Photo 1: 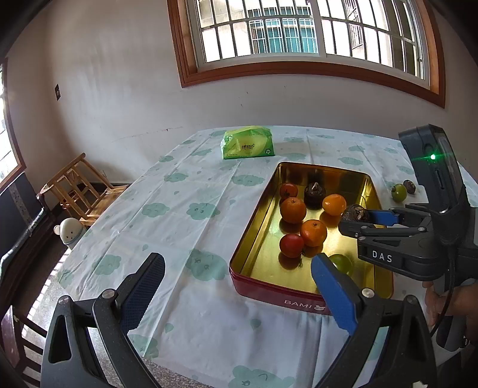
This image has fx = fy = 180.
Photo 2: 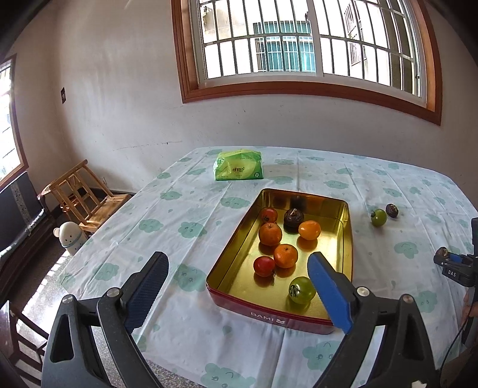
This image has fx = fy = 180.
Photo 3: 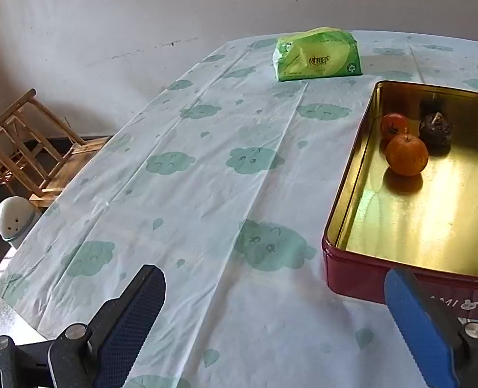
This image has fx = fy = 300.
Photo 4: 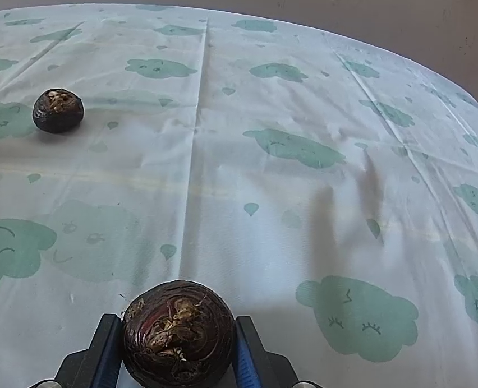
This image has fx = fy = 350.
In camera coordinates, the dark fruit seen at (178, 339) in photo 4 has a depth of 9.6 centimeters.
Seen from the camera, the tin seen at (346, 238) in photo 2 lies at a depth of 26.7 centimeters.
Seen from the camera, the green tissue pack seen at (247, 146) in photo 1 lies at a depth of 45.3 centimeters.
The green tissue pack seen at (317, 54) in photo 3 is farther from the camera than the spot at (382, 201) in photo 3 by 18.0 centimeters.
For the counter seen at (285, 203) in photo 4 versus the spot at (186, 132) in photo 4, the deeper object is the spot at (186, 132) in photo 4.
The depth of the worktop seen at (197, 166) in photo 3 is 34.0 centimeters.
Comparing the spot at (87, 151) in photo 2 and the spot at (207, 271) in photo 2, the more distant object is the spot at (87, 151) in photo 2.
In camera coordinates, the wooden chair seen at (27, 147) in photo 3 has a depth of 110.8 centimeters.
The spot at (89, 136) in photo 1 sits 134.9 centimeters from the camera.
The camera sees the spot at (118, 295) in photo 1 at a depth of 6.4 centimeters.
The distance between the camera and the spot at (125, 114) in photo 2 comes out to 111.3 centimeters.
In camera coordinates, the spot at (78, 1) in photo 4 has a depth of 65.5 centimeters.
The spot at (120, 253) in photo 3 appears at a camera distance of 27.0 centimeters.
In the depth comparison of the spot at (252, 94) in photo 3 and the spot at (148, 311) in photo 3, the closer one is the spot at (148, 311) in photo 3.
